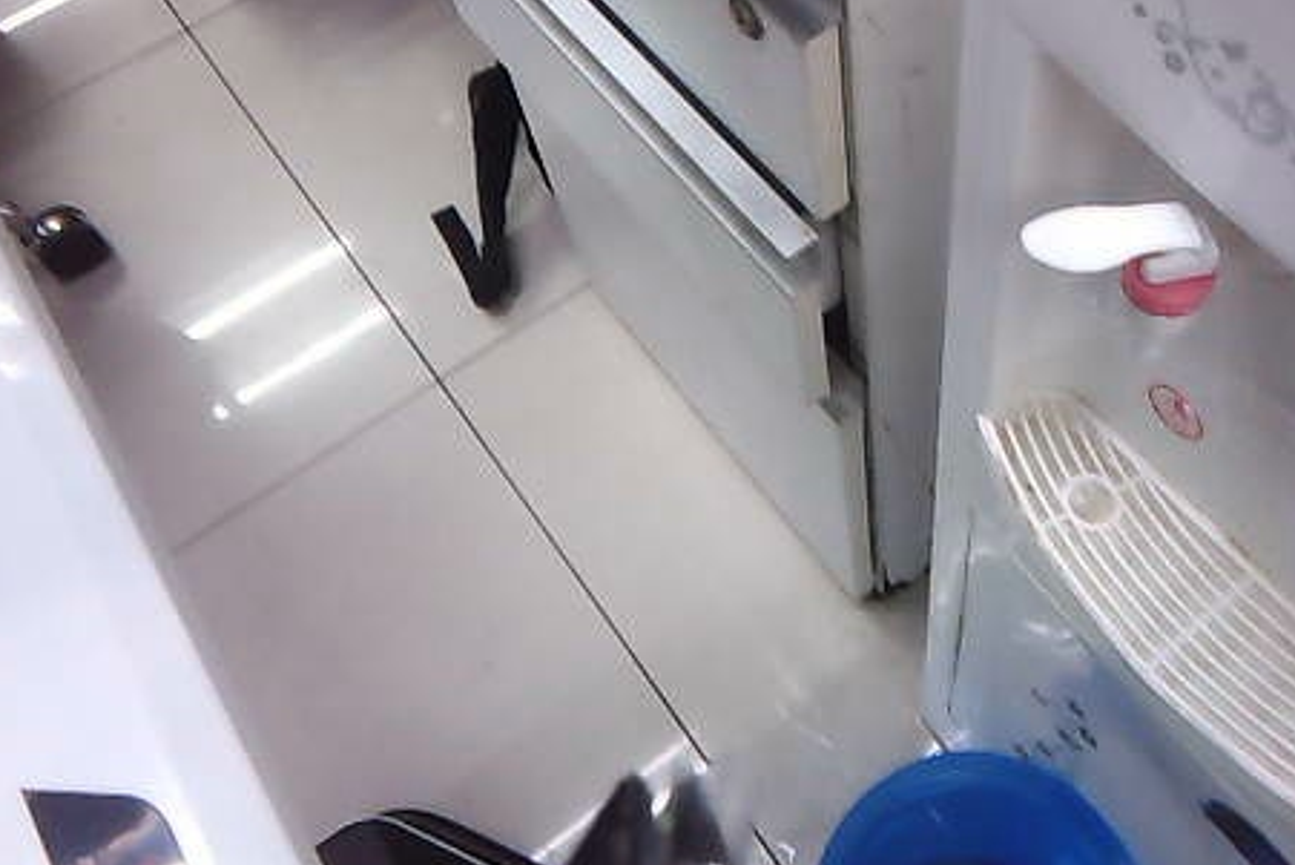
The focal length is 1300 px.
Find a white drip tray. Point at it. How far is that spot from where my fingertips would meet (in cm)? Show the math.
Where the fingertips would meet: at (646, 797), depth ~ 9.6 cm
White drip tray: at (1241, 665), depth ~ 48.9 cm
Ahead = object depth - fingertip depth = 48.9 - 9.6 = 39.3 cm
Right of the fingertips ~ 18.5 cm
Down from the fingertips ~ 10.3 cm
Straight-line distance = sqrt(ahead**2 + right**2 + down**2) = sqrt(39.3**2 + 18.5**2 + 10.3**2) = 44.6 cm
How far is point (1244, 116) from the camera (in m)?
0.304
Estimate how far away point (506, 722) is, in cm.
113.1
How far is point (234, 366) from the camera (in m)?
1.360
